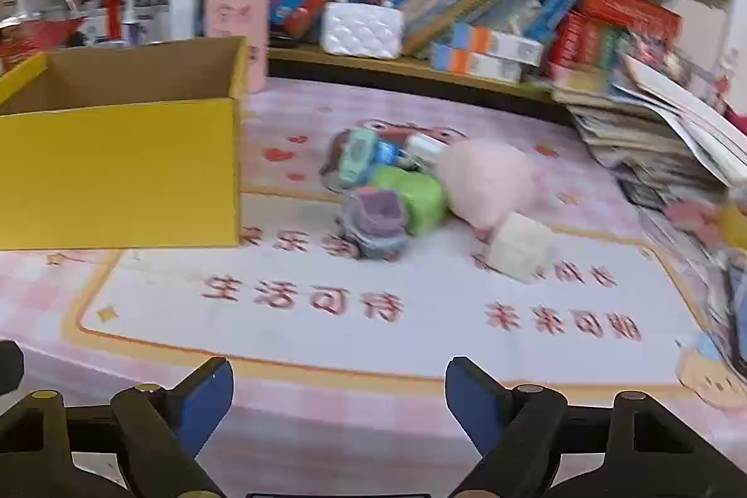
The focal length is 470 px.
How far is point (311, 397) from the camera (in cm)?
25.5
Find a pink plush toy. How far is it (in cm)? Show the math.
Position in the image: (490, 187)
Opposite edges: (459, 138), (511, 214)
Size in pixels = sqrt((511 - 459)**2 + (214 - 138)**2) = 92 px
True size ~ 7.8 cm
Depth = focal length * true size / size in pixels = 470 * 7.8 / 92 = 39.8 cm
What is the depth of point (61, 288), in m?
0.298
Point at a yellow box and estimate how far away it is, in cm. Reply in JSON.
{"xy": [100, 168], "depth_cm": 29.4}
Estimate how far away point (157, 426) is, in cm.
7.7
